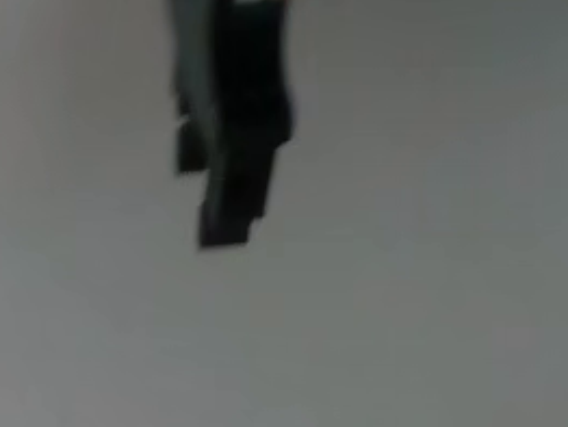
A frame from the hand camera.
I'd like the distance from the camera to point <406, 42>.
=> 61.2 cm.
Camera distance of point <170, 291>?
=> 56.8 cm.
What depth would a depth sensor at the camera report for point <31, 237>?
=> 62.4 cm.
